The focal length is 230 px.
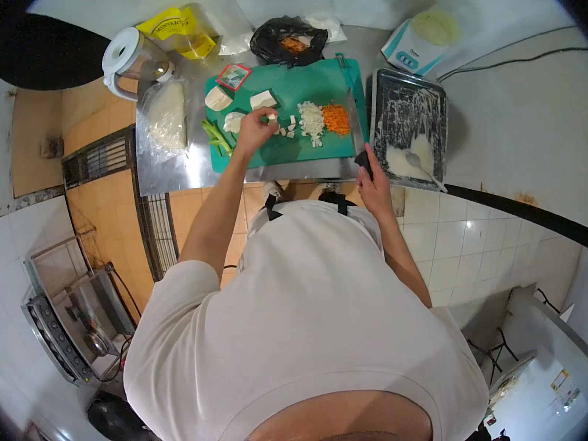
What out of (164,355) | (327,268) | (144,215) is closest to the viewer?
(164,355)

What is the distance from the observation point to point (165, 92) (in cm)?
54.9

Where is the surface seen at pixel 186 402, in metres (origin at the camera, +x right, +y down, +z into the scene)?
(-0.091, 0.151, 0.128)

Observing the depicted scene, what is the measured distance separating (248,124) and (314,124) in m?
0.18

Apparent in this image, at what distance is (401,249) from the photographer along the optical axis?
0.44 meters

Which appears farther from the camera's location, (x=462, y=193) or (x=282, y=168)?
(x=282, y=168)

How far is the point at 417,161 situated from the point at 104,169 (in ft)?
8.11

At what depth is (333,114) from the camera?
55.9 cm

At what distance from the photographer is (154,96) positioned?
0.55 meters

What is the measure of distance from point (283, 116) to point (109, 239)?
218.0 centimetres

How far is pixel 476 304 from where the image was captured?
1713mm

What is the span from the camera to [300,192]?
1509mm

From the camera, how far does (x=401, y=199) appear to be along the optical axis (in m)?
1.48

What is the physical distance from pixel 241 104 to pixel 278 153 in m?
0.18

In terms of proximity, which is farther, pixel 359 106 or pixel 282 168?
pixel 282 168

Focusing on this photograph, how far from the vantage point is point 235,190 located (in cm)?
45.8

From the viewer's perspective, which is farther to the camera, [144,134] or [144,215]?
[144,215]

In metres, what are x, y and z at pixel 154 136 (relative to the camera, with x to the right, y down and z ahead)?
(-0.443, -0.273, 0.589)

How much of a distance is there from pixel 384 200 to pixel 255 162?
360mm

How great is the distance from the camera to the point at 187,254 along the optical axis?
0.36m

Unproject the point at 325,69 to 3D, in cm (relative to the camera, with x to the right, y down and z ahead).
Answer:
(8.7, -43.0, 53.5)

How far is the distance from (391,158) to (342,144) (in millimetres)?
160

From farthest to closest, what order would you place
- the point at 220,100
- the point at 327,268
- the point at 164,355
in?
the point at 220,100 > the point at 327,268 > the point at 164,355
